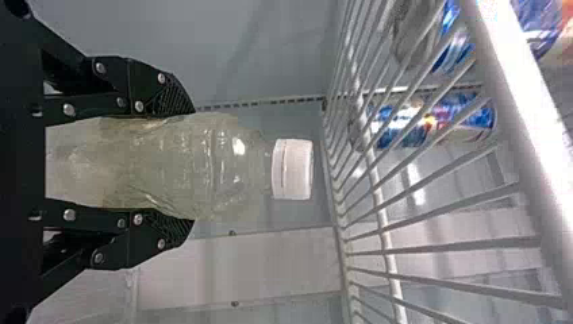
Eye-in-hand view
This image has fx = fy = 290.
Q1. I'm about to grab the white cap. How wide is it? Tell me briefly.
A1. About 0.8 inches across.

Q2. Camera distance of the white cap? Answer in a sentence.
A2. It's 5.4 inches away.

